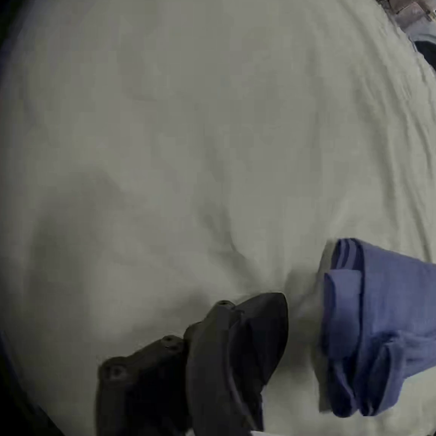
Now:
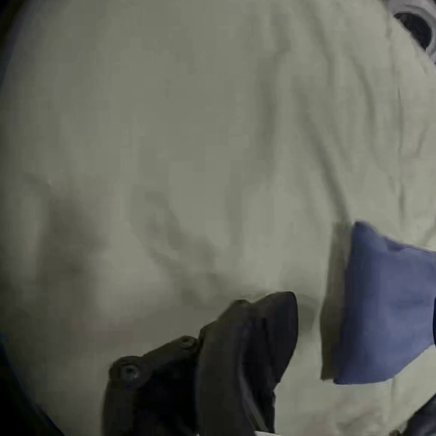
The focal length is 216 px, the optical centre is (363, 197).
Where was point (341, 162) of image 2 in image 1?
[419, 212]
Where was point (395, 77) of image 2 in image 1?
[434, 125]
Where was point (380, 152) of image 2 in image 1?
[435, 199]
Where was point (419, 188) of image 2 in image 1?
out of view
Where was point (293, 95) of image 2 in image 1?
[391, 164]
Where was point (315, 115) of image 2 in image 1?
[403, 177]
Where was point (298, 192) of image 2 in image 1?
[404, 238]
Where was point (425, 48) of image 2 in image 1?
out of view
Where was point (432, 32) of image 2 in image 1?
out of view
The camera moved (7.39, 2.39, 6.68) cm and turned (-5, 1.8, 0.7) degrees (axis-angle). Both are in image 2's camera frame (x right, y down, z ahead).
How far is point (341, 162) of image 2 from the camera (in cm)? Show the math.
Match in image 1: (419, 212)
Lens distortion: small
Corrected for the turn = (419, 212) rotated by (5, -1.8, -0.7) degrees = (412, 192)
Shift in x = 412 − 341 = 71 px
Pixels from centre = 412 − 363 = 49 px
Depth = (focal length × move right − pixels from centre × move ahead) / shift = (216 × 7.39 − 49 × 6.68) / 71 = (1596.24 − 327.32) / 71 = 1268.92 / 71 = 17.9 cm
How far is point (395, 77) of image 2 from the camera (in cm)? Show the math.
Match in image 1: (434, 125)
Lens distortion: too large to triangulate
Depth by eye ≈ 33.6 cm
